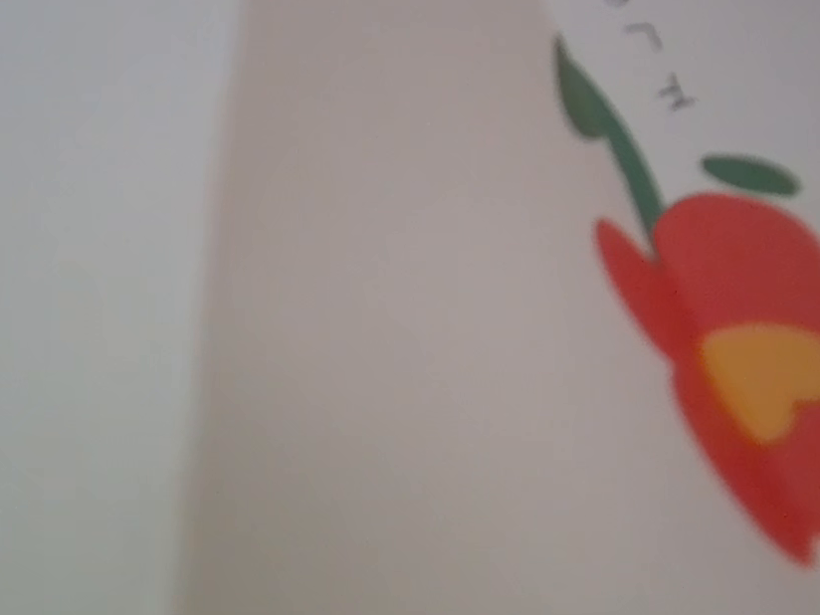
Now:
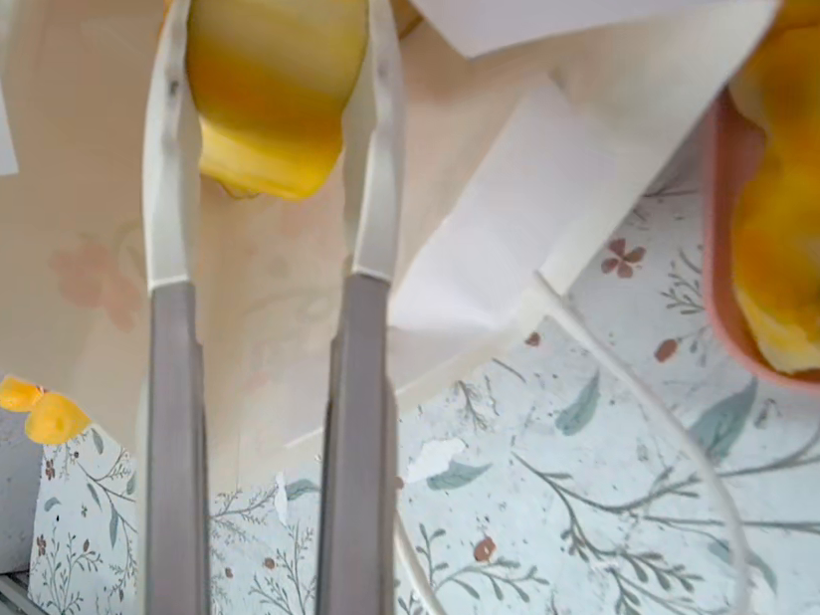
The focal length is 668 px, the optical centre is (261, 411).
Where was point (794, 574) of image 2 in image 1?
out of view
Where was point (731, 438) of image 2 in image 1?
out of view
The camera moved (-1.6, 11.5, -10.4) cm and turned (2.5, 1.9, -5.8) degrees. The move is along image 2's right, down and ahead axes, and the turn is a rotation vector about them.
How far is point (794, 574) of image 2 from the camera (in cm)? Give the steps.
In image 1: out of view, so can't triangulate
Estimated depth: about 20.6 cm
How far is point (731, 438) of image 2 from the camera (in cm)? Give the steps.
In image 1: out of view, so can't triangulate
Estimated depth: about 22.0 cm
